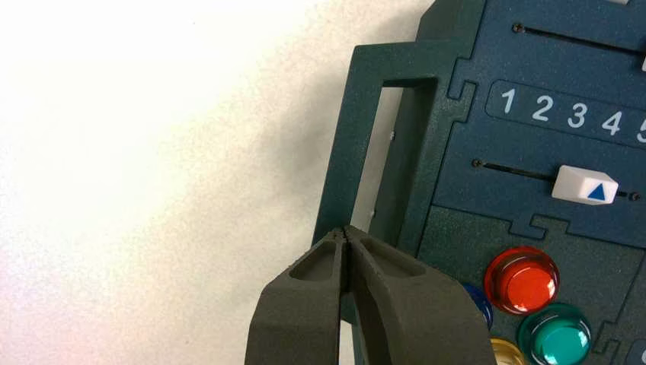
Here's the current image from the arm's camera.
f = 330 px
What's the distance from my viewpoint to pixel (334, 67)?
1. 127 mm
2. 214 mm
2
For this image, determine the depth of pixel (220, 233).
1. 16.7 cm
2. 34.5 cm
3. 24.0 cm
3
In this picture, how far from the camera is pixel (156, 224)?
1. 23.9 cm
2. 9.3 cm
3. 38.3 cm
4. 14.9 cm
1
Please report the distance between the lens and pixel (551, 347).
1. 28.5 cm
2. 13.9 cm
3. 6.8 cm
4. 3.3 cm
2
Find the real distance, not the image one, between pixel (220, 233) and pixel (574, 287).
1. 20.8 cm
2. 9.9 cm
1
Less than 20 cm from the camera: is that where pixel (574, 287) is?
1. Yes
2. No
1
